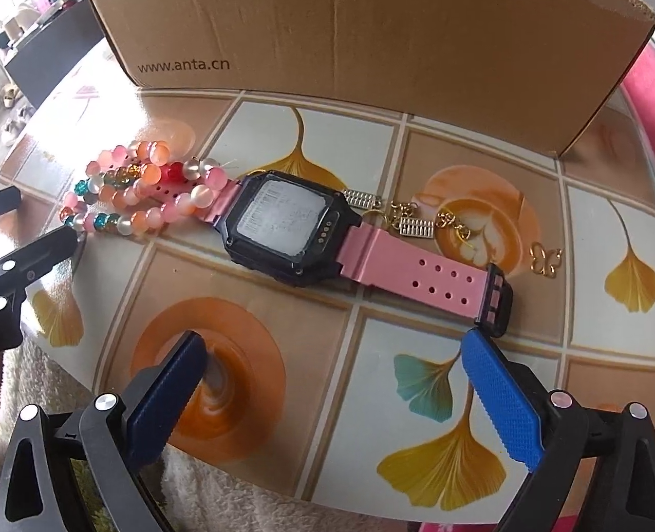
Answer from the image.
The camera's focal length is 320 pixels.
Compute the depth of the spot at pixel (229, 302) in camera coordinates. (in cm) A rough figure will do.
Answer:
13
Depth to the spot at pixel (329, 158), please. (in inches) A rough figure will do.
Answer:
6
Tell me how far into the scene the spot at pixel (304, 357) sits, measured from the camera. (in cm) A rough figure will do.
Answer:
12
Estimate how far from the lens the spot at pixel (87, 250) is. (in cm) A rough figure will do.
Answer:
14
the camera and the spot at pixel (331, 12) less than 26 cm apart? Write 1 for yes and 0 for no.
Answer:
1
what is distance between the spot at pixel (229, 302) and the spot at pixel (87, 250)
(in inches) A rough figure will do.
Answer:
4
